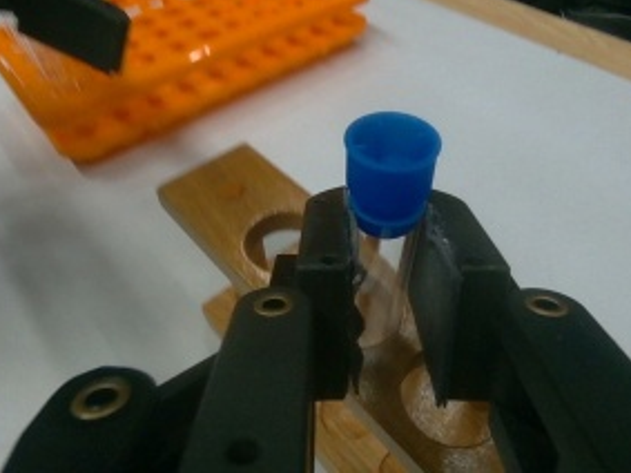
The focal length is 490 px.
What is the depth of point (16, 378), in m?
0.20
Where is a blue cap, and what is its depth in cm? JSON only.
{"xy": [391, 141], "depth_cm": 7.1}
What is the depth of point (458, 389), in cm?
8.0
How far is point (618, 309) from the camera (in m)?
0.22
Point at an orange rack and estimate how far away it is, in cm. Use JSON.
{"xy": [246, 16], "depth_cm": 32.2}
